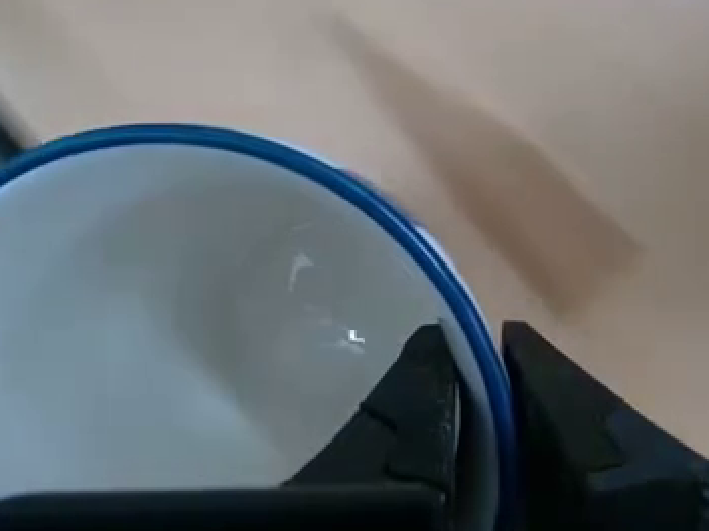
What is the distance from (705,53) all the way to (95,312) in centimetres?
14.6

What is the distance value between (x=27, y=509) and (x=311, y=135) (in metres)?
0.182

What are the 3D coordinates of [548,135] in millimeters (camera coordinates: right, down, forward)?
(53, -35, 172)

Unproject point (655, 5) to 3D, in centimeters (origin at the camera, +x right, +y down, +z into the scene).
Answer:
(7.4, -6.4, 15.2)

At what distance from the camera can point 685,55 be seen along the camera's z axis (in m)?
0.151

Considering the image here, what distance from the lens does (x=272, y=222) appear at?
112 millimetres

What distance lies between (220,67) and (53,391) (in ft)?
0.462

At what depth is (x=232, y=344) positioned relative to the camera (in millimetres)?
125

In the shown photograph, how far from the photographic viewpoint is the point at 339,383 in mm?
124

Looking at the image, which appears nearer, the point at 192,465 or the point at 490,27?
the point at 192,465

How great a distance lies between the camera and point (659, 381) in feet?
0.561

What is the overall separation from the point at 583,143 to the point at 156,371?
119 mm

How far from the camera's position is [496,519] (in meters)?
0.079

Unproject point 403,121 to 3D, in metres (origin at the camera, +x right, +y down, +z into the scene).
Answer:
(0.015, -0.043, 0.193)

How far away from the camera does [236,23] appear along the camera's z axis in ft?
0.707

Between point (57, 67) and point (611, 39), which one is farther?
point (57, 67)

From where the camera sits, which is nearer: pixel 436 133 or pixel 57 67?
pixel 436 133

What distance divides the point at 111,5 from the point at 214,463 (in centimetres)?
18.8

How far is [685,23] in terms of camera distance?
0.150 metres

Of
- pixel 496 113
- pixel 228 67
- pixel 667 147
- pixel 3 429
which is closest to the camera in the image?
pixel 3 429

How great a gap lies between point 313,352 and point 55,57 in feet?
0.658

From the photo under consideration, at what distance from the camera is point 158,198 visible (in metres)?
0.103

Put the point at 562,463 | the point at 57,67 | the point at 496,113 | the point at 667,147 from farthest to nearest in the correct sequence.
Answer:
the point at 57,67, the point at 496,113, the point at 667,147, the point at 562,463
